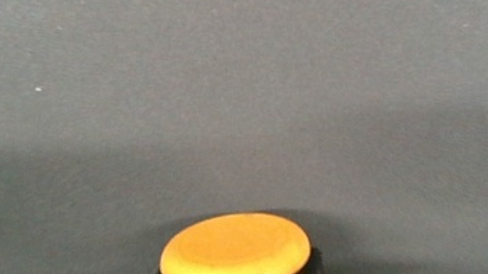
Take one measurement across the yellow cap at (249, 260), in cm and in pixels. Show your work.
Real span ≈ 3.9 cm
Endpoints: (160, 260), (306, 260)
Span in pixels = 306 − 160 = 146 px
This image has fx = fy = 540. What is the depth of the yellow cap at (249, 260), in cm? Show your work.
Depth = focal length × real span ÷ span in pixels = 540 × 3.9 ÷ 146 = 14.4 cm
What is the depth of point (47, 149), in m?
0.171
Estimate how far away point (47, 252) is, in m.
0.174
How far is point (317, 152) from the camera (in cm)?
16.9
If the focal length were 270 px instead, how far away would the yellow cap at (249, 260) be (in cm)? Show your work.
Depth = focal length × real span ÷ span in pixels = 270 × 3.9 ÷ 146 = 7.2 cm
